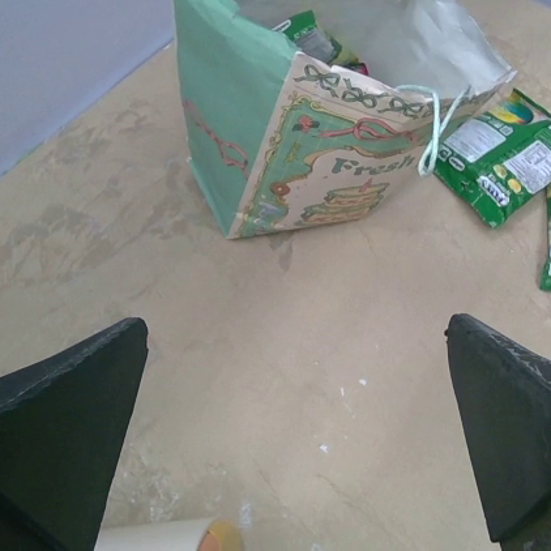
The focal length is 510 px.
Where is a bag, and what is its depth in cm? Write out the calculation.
Position in the image: (300, 142)
Edge pixels: (181, 96), (489, 48)
Span in the image = √((489 − 181)² + (96 − 48)²) = 312 px
Real span ≈ 27.2 cm
Depth = focal length × real span ÷ span in the image = 510 × 27.2 ÷ 312 = 44.5 cm
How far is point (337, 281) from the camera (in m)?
0.54
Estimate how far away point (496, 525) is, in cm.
11.0
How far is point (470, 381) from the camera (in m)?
0.13
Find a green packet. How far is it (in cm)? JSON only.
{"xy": [509, 152], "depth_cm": 59.0}
